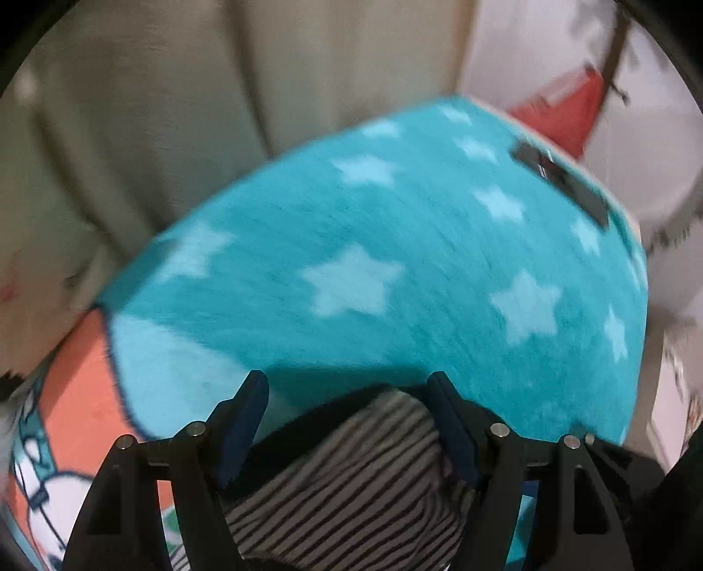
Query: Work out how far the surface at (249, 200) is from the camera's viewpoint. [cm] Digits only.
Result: 18.9
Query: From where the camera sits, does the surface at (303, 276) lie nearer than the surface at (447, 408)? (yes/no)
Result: no
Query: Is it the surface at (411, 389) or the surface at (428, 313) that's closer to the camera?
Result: surface at (411, 389)
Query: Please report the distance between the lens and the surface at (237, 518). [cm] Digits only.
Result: 8.5
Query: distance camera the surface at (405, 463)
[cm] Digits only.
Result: 9.7
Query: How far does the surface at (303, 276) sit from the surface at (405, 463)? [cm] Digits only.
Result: 11.7
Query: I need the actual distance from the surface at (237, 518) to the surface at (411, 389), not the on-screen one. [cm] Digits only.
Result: 10.8
